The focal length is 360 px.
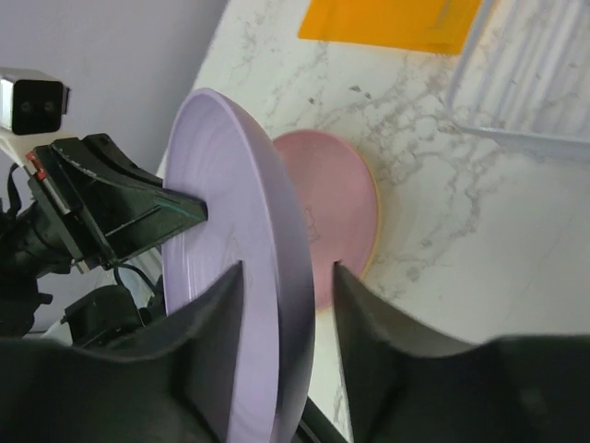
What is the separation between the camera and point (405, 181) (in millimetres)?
345

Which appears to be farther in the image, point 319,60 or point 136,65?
point 136,65

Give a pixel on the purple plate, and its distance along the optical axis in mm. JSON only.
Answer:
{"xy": [217, 240], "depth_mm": 242}

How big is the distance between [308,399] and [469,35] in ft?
1.26

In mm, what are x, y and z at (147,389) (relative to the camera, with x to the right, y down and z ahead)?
(-21, 23, 50)

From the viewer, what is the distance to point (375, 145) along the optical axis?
0.37 meters

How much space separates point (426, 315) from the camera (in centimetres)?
31.2

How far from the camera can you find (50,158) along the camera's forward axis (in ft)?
0.83

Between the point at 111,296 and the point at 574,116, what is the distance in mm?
495

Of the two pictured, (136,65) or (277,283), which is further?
(136,65)

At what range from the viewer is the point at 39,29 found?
0.52 metres

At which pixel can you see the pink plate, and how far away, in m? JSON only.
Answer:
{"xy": [332, 212], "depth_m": 0.382}

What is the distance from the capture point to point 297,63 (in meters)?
0.47

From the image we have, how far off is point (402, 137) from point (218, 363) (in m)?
0.31

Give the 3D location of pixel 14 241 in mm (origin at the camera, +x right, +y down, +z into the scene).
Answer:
(-231, 16, 296)

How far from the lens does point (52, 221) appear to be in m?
0.26

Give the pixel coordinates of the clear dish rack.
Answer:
[525, 83]

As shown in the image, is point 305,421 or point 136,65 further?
point 136,65

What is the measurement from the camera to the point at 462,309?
294 mm

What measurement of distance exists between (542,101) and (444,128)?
0.247 ft
